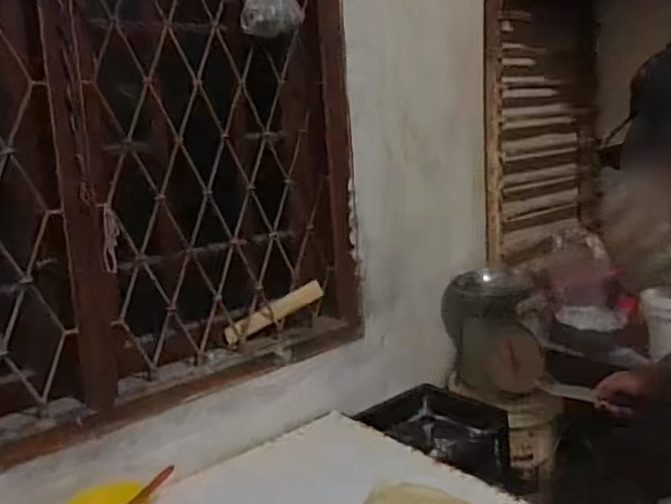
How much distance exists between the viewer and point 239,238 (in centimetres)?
141.0

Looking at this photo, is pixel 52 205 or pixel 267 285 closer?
pixel 52 205

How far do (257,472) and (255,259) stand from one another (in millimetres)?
456

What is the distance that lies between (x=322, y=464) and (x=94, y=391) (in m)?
0.493

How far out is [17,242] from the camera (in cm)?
112.2

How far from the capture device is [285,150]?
1.460 m

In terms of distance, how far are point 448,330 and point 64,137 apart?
3.881ft

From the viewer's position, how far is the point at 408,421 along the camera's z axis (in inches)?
64.73

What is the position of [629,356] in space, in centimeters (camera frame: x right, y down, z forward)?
(83.7, 29.4, 180.4)

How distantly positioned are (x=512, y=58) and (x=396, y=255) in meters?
0.723

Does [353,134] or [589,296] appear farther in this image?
[589,296]

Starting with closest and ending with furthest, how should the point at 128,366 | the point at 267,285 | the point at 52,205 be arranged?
the point at 52,205
the point at 128,366
the point at 267,285

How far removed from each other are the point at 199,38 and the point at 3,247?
0.563 metres

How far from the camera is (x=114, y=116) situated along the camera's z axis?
1178 mm

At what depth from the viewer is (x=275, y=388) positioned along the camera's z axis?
57.79 inches

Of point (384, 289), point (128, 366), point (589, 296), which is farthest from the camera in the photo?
point (589, 296)

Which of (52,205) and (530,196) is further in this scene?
(530,196)

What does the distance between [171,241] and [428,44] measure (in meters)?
0.864

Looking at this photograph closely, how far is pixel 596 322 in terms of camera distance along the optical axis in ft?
6.210

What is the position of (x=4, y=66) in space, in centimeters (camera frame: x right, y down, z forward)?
(-58.0, -32.5, 106.9)

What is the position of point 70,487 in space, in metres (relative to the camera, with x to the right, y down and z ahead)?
(-0.500, 0.441, 1.200)

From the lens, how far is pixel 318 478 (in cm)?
132.3

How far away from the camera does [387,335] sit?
167.8cm
